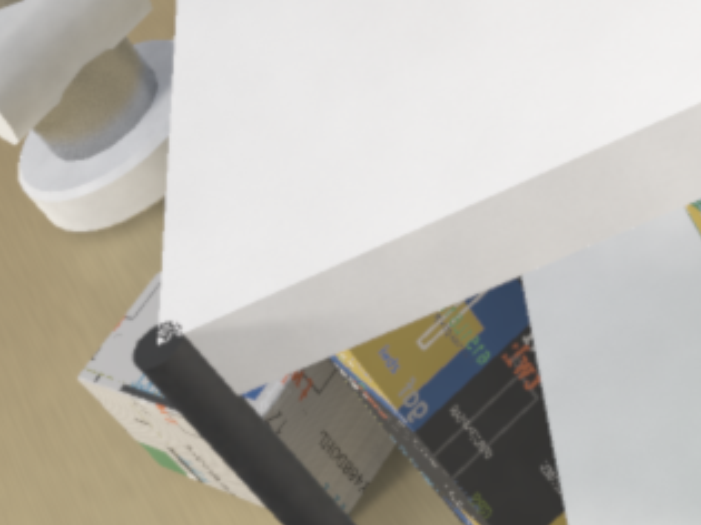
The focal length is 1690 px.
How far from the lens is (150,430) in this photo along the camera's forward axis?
77.4cm

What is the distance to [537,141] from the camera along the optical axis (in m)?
0.235

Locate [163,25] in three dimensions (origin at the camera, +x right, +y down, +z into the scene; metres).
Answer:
(-0.125, -0.159, 1.122)

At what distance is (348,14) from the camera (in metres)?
0.283

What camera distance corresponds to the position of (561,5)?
253 millimetres

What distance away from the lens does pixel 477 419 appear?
23.21 inches

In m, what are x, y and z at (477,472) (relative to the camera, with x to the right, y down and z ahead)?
(0.044, 0.073, 0.599)

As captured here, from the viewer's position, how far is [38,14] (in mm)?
913

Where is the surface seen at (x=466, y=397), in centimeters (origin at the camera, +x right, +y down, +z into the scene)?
(3.9, 4.6, 58.3)

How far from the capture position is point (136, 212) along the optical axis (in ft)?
3.198

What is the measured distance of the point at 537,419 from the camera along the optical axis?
1.980 feet

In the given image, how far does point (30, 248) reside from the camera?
1.019 metres
